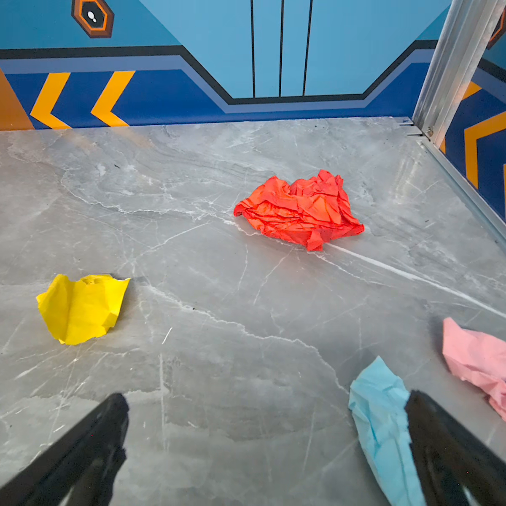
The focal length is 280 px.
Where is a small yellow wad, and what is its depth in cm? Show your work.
Location: (80, 306)
Edges: (82, 278), (82, 342)
Span in the image = 342 - 278 = 64 px
Actual span ≈ 4.3 cm
Depth = focal length × actual span / span in the image = 280 × 4.3 / 64 = 18.8 cm
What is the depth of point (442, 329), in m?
0.20
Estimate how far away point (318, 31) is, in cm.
36.7
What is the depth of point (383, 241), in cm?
25.0
